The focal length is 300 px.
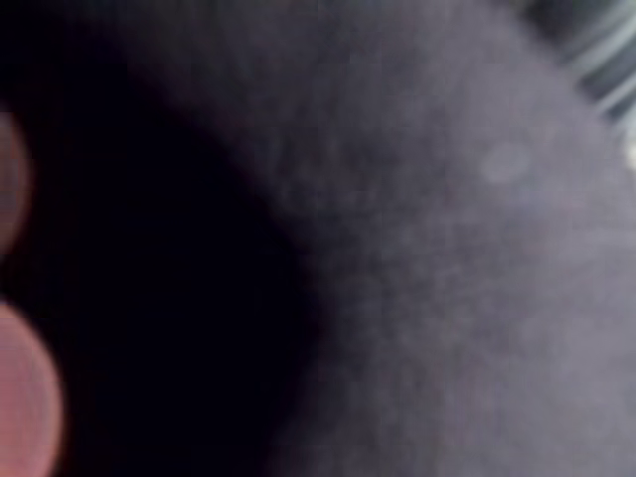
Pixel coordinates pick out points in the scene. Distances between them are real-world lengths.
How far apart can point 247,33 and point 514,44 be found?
0.054m

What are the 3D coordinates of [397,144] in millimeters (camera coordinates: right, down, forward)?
(15, -22, 63)

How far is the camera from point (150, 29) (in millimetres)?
63

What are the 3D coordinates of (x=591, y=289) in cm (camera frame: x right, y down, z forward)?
(4.7, 0.7, 5.3)

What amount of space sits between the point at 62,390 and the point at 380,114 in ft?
0.294

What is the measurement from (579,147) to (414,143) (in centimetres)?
3.2

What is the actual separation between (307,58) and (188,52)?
0.083 ft

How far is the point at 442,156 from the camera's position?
62 mm

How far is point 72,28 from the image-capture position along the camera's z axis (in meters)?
0.066

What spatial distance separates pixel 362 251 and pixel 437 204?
0.059 feet

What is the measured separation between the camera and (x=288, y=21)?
0.060 m

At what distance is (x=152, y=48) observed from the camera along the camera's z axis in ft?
0.211

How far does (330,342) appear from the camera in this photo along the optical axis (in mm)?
61

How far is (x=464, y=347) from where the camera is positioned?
52 millimetres

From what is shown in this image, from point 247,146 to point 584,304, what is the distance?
7.1 centimetres

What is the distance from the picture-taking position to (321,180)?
0.063 meters

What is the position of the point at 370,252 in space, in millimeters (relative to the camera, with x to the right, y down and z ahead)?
(9, 1, 60)

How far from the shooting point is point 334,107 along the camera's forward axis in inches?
2.50
